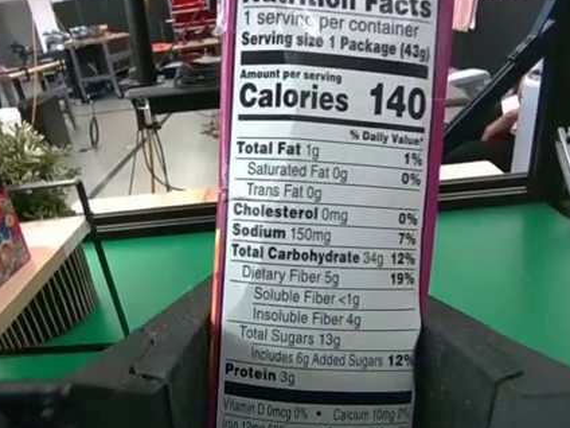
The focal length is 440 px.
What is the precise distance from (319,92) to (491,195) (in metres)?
0.612

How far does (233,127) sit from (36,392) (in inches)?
2.09

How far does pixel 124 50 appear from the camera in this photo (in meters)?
5.261

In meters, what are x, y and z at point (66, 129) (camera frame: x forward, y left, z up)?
(4.183, 2.163, 0.831)

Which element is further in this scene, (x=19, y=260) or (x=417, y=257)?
(x=19, y=260)

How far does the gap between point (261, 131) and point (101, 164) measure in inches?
151.50

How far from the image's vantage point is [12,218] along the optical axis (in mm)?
286

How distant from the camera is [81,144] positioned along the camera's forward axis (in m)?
4.098

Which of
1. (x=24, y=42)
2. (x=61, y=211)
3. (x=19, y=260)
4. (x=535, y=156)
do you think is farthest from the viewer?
(x=24, y=42)

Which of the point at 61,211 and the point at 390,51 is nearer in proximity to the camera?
the point at 390,51

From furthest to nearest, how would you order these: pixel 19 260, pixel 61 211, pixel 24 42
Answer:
pixel 24 42
pixel 61 211
pixel 19 260

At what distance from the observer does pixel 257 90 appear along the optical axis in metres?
0.075

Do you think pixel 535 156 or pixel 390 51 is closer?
pixel 390 51

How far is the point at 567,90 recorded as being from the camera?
0.553m

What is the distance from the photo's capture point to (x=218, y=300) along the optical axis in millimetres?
78

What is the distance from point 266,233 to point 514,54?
0.592 meters

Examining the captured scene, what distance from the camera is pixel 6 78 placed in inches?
139.72

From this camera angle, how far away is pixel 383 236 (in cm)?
7.7

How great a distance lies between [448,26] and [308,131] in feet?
0.101

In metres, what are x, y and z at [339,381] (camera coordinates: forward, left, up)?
(0.076, -0.009, -0.029)

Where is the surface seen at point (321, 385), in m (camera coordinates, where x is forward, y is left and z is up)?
(0.076, -0.006, -0.030)

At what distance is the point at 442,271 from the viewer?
49.6 cm

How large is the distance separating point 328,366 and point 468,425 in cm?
2.3
